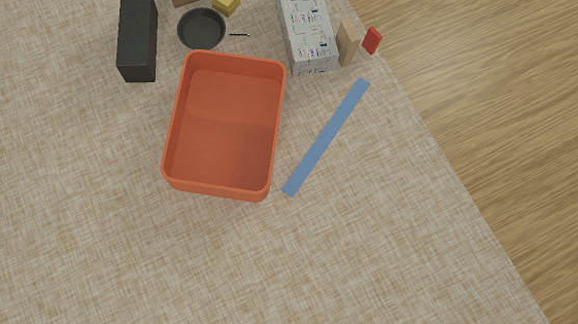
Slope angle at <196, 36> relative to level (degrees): 0 degrees
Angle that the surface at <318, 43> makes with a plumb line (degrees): 90 degrees
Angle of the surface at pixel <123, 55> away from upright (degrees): 90 degrees
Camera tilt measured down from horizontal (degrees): 75 degrees
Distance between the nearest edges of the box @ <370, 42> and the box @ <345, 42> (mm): 31 mm
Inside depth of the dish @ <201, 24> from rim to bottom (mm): 12 mm
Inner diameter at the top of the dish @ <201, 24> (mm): 72 mm
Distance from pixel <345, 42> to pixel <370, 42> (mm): 61 mm
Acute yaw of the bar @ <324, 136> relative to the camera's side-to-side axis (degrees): 56 degrees
